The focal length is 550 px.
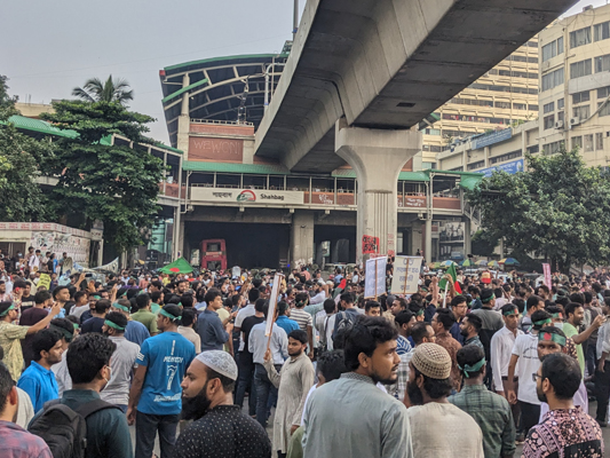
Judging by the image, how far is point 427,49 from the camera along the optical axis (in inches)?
536

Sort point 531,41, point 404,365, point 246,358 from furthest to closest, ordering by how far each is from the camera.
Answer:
point 531,41, point 246,358, point 404,365

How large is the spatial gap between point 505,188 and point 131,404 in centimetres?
3175

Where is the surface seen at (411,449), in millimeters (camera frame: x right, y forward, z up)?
(489, 2501, -1011)

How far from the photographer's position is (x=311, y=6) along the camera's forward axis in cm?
1564

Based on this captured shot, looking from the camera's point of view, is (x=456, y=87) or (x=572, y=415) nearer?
(x=572, y=415)

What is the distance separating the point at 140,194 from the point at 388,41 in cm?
1828

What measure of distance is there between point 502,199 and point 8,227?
87.3ft

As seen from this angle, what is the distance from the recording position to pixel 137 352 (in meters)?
5.07

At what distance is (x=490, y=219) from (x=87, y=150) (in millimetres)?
23802

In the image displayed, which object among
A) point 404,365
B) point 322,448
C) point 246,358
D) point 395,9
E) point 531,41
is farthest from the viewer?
point 531,41

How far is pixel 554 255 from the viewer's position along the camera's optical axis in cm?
3135

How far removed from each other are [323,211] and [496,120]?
43.6m

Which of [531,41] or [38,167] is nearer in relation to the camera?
[38,167]

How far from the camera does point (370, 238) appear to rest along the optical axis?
73.8 ft

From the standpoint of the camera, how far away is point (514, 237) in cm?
3304

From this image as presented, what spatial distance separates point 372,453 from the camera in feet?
8.18

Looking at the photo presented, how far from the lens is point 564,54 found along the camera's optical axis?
43734 mm

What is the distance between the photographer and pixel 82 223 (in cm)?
3153

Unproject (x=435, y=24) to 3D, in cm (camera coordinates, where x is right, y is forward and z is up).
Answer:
(292, 1215, 456)

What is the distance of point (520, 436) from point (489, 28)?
31.4 feet

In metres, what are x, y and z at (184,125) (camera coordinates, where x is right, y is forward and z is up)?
(-8.53, 39.41, 7.37)

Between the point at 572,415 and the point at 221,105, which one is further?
the point at 221,105
